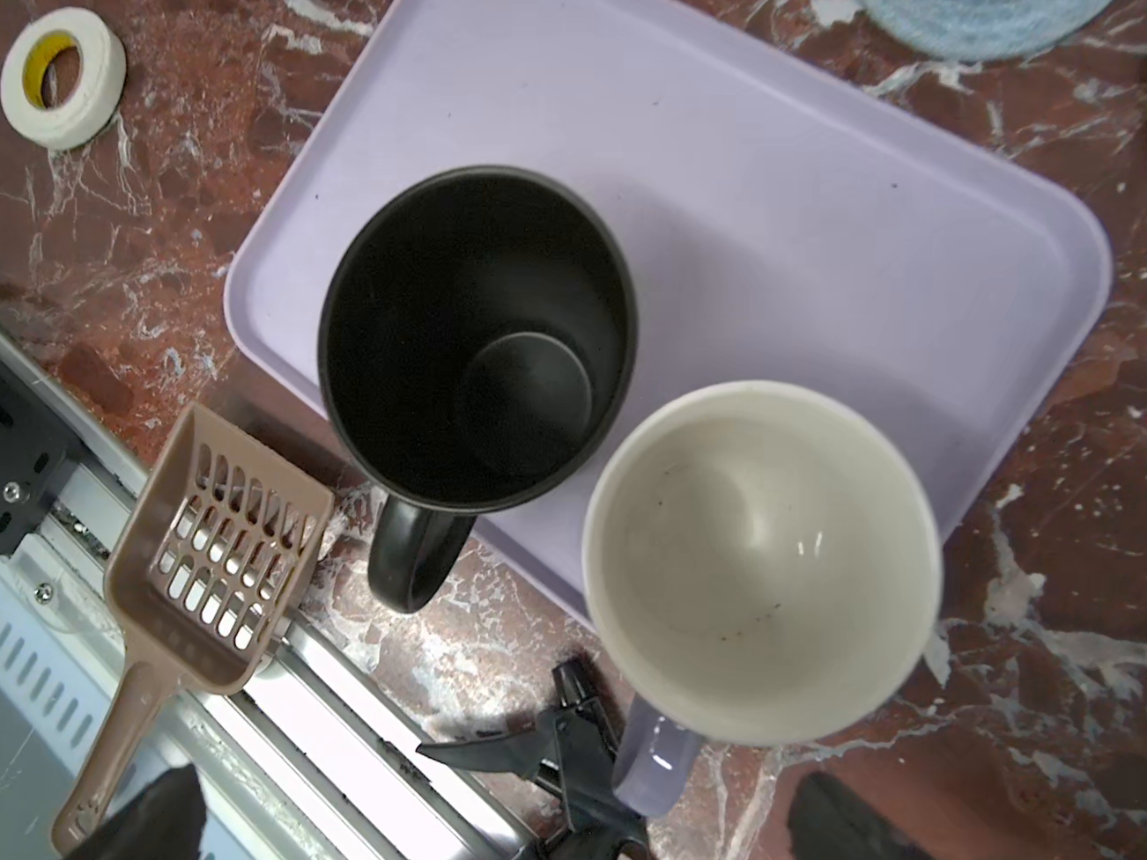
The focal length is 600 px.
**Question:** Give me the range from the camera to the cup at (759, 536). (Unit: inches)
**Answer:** I'd estimate 9.1 in.

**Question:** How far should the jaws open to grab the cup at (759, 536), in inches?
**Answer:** Roughly 3.4 in.

